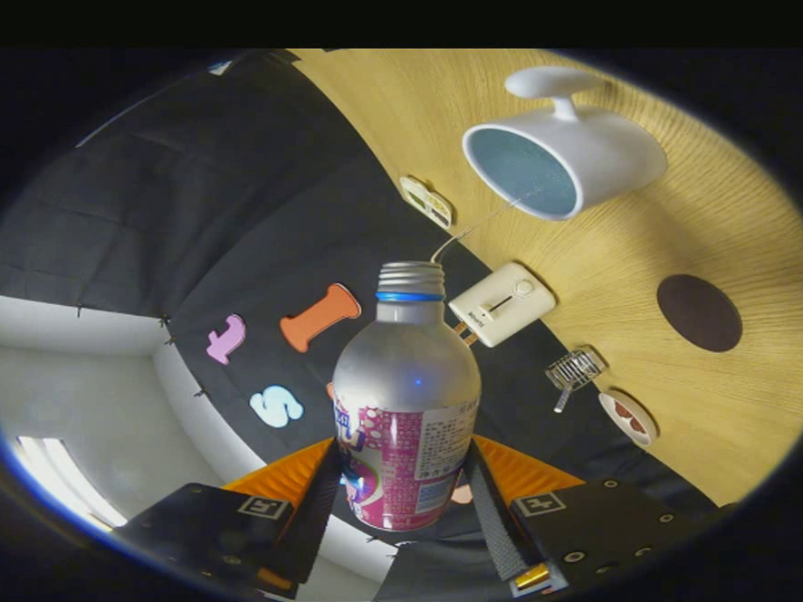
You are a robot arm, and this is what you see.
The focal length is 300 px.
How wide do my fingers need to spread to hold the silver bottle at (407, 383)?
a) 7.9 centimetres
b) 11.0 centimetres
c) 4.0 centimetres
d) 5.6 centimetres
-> d) 5.6 centimetres
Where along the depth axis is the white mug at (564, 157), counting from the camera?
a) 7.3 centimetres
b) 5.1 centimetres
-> a) 7.3 centimetres
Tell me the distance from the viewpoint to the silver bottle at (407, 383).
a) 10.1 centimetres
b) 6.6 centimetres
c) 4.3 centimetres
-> a) 10.1 centimetres
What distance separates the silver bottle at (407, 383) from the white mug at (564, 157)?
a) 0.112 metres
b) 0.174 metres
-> a) 0.112 metres
